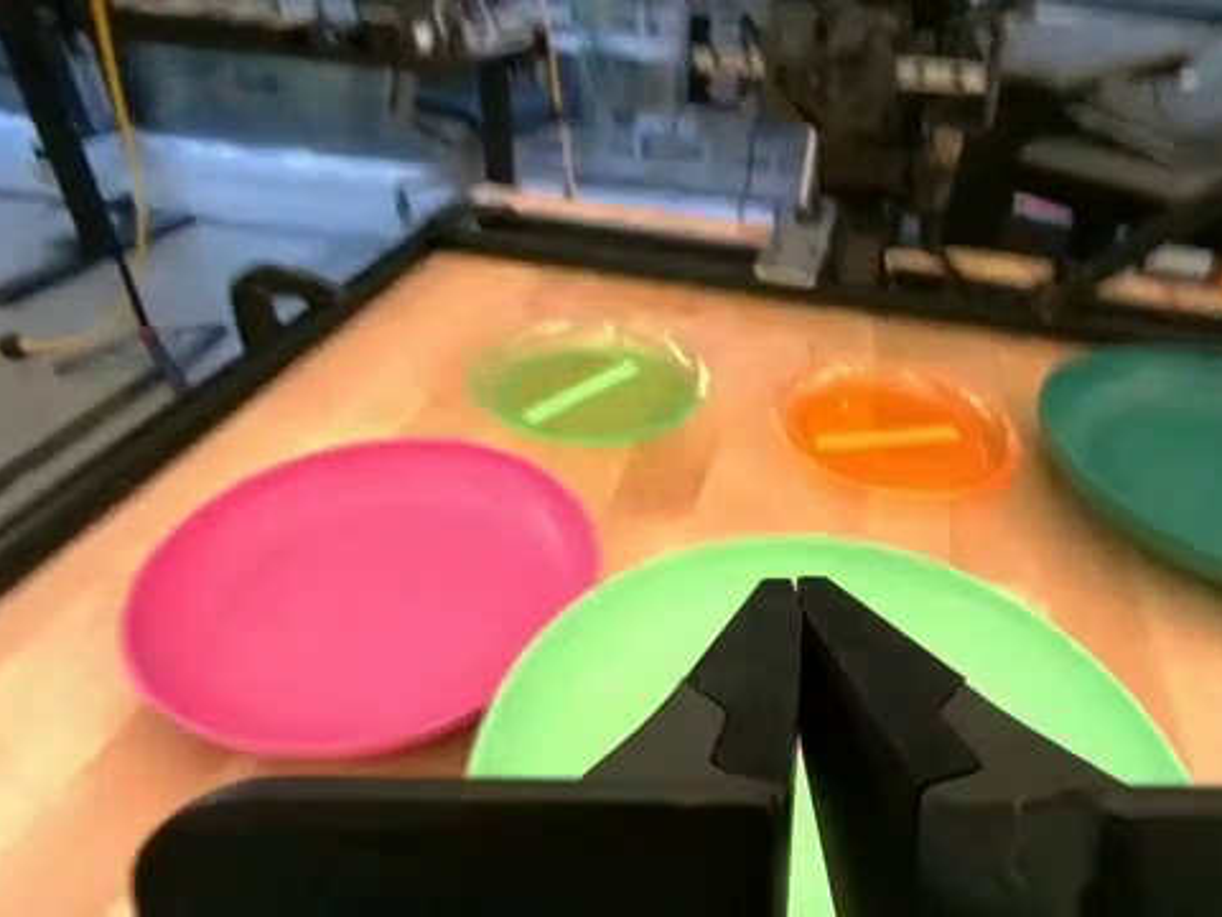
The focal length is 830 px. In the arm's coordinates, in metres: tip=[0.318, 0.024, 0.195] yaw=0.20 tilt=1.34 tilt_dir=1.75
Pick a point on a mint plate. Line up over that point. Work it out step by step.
Mint plate: pixel (1009, 668)
Where the gripper would land: below the picture
Gap right in the picture ≈ 0.136 m
Gap up in the picture ≈ 0.170 m
Picture right, in the arm's axes = (cos(yaw), sin(yaw)) = (cos(0.20), sin(0.20)) = (0.980, 0.199)
Picture up, in the arm's axes = (-sin(yaw), cos(yaw)) = (-0.199, 0.980)
Move = gap right * picture right + gap up * picture up = 0.136 * (0.980, 0.199) + 0.170 * (-0.199, 0.980) = (0.099, 0.194) m
New position = tip + move = (0.318, 0.024) + (0.099, 0.194) = (0.417, 0.218) m
Length of the move = sqrt(0.099^2 + 0.194^2) = 0.218 m
Lined up before moving (within 0.02 m)? 0.218 >= 0.02, so no
